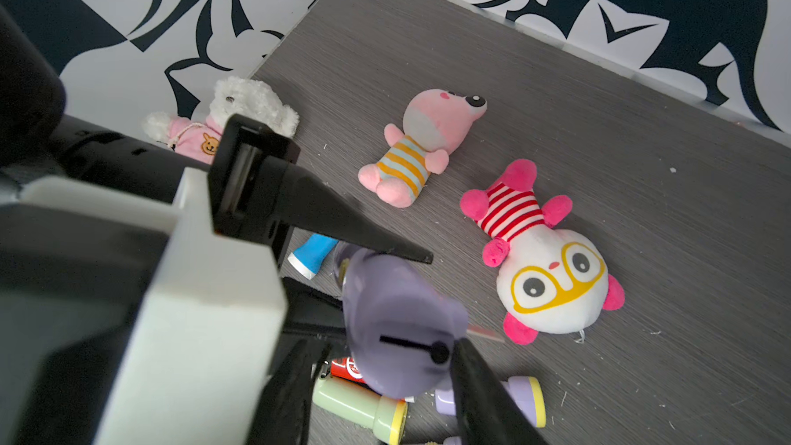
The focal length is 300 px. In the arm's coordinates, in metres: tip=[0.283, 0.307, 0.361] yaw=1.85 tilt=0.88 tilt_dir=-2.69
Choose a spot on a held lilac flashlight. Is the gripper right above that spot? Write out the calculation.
Held lilac flashlight: pixel (393, 319)
Spot straight below the gripper: (391, 352)
Gap right in the image ≈ 0.002 m
Gap up in the image ≈ 0.009 m
Image right, in the arm's axes = (cos(yaw), sin(yaw)) = (cos(1.85), sin(1.85)) = (-0.276, 0.961)
Image up, in the arm's axes = (-sin(yaw), cos(yaw)) = (-0.961, -0.276)
Move = gap right × image right + gap up × image up = 0.002 × (-0.276, 0.961) + 0.009 × (-0.961, -0.276) = (-0.009, -0.001) m
Target = tip + move = (0.283, 0.307) + (-0.009, -0.001) = (0.274, 0.306) m
Distance to move = √((-0.009)² + (-0.001)²) = 0.009 m
Lined up (within 0.02 m)? 0.009 < 0.02, so yes
